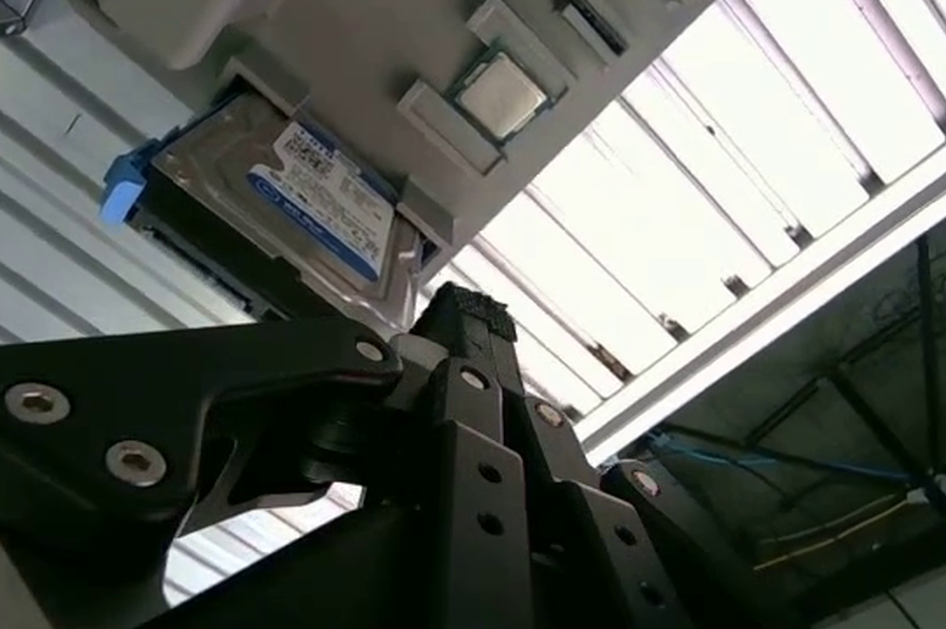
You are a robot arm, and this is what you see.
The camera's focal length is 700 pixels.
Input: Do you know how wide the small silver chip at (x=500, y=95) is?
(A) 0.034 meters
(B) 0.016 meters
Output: (A) 0.034 meters
